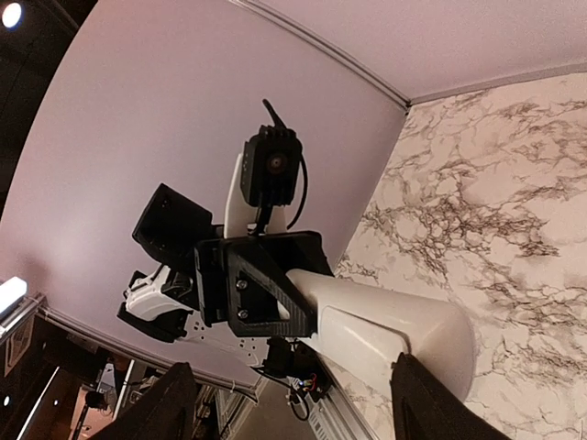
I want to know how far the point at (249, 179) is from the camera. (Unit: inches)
Its depth is about 8.4 inches.
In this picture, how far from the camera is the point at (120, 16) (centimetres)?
That's 66.6 centimetres.
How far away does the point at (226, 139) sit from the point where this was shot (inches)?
It's roughly 31.2 inches from the lens.
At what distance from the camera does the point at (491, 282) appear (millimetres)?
About 395 millimetres from the camera.
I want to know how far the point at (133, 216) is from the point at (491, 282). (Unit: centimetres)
About 79.4 centimetres.
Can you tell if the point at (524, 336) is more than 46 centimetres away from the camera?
No
